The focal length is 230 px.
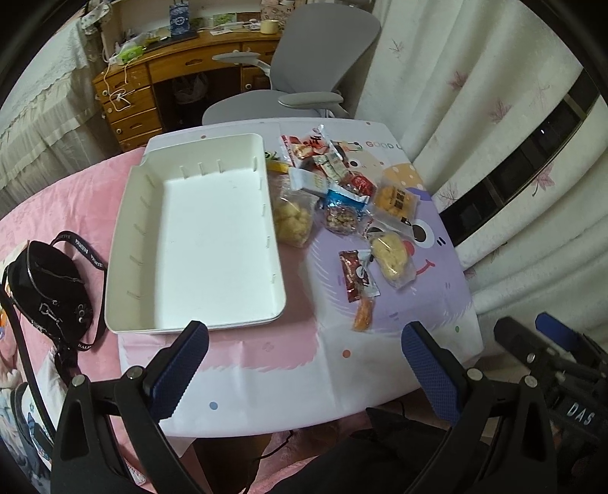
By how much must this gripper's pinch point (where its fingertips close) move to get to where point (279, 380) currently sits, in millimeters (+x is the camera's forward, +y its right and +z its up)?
(172, -33, -140)

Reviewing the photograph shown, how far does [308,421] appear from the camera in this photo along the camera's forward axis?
0.282 metres

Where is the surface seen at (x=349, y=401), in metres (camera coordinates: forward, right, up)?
(0.300, 0.070, -0.215)

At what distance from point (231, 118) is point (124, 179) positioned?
49.4 centimetres

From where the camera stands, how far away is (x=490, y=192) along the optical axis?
49.3cm

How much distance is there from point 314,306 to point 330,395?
140 millimetres

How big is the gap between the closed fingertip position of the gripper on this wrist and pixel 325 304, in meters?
0.231

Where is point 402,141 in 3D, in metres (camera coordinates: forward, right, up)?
(0.546, 0.275, 0.322)

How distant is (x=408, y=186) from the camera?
48.8 centimetres

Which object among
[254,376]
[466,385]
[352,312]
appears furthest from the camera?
[352,312]

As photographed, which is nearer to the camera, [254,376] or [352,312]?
[254,376]

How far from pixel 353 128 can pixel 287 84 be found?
567 mm

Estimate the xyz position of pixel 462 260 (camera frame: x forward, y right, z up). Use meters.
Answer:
(0.424, 0.346, -0.006)

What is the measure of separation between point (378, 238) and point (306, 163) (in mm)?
198

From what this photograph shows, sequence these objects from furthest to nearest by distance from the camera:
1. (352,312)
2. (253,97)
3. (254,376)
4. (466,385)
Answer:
(253,97)
(352,312)
(254,376)
(466,385)

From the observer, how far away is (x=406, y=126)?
0.551 m

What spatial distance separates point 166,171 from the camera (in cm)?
38.8

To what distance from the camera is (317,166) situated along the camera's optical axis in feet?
1.364

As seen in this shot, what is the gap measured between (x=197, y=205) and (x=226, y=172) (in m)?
0.091

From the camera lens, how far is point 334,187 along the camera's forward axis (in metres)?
0.392

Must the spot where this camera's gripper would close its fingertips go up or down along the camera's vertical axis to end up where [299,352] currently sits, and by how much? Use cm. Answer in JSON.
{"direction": "down", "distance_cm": 10.3}

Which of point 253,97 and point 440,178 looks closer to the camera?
point 440,178

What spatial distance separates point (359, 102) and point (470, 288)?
0.680 metres

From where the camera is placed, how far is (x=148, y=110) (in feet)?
2.975

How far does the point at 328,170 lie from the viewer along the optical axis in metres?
0.402

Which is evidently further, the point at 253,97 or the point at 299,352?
the point at 253,97

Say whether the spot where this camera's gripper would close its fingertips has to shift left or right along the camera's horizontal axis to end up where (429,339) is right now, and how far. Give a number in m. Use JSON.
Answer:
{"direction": "right", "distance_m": 0.057}
